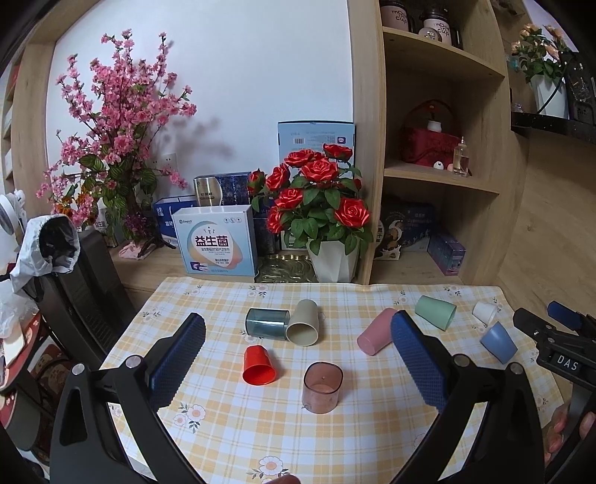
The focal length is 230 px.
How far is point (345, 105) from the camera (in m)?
0.752
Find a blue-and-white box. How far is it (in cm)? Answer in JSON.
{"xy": [216, 237], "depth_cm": 72.7}
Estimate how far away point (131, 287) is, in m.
0.736
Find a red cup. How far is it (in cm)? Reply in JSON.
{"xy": [259, 372], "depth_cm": 42.0}
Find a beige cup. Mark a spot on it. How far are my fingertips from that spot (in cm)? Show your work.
Where the fingertips would meet: at (296, 306), depth ≈ 13.1 cm
Beige cup: at (301, 331), depth ≈ 51.8 cm
Ahead = object depth − fingertip depth = 51.8 − 13.1 = 38.7 cm
Right of the fingertips ≈ 1.1 cm
Down from the fingertips ≈ 16.6 cm
Distance = √(ahead² + right² + down²) = √(38.7² + 1.1² + 16.6²) = 42.1 cm
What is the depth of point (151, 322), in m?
0.532
